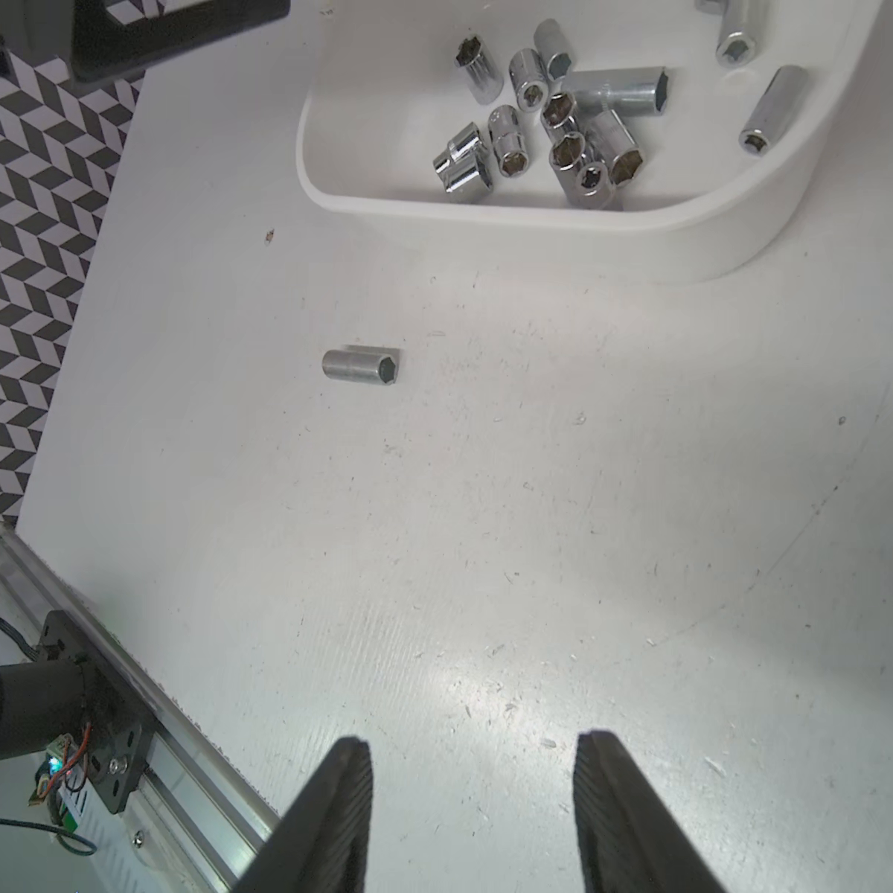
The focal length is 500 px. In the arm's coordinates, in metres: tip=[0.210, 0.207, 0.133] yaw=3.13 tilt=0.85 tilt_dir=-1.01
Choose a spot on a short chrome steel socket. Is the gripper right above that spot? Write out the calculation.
Short chrome steel socket: at (778, 103)
Where the gripper would land: (601, 664)
Gap right in the image ≈ 0.079 m
Gap up in the image ≈ 0.190 m
Image right, in the arm's axes = (cos(yaw), sin(yaw)) = (cos(3.13), sin(3.13)) = (-1.000, 0.012)
Image up, in the arm's axes = (-sin(yaw), cos(yaw)) = (-0.012, -1.000)
Move = gap right * image right + gap up * image up = 0.079 * (-1.000, 0.012) + 0.190 * (-0.012, -1.000) = (-0.081, -0.189) m
Goal = tip + move = (0.210, 0.207) + (-0.081, -0.189) = (0.129, 0.018) m
Distance to move = sqrt((-0.081)^2 + (-0.189)^2) = 0.206 m
Lined up (within 0.02 m)? 0.206 >= 0.02, so no
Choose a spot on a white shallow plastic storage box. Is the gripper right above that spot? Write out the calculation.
White shallow plastic storage box: at (709, 202)
Where the gripper would land: (601, 664)
Gap right in the image ≈ 0.053 m
Gap up in the image ≈ 0.129 m
Image right, in the arm's axes = (cos(yaw), sin(yaw)) = (cos(3.13), sin(3.13)) = (-1.000, 0.012)
Image up, in the arm's axes = (-sin(yaw), cos(yaw)) = (-0.012, -1.000)
Move = gap right * image right + gap up * image up = 0.053 * (-1.000, 0.012) + 0.129 * (-0.012, -1.000) = (-0.055, -0.128) m
Goal = tip + move = (0.210, 0.207) + (-0.055, -0.128) = (0.155, 0.079) m
Distance to move = sqrt((-0.055)^2 + (-0.128)^2) = 0.139 m
Lined up (within 0.02 m)? 0.139 >= 0.02, so no
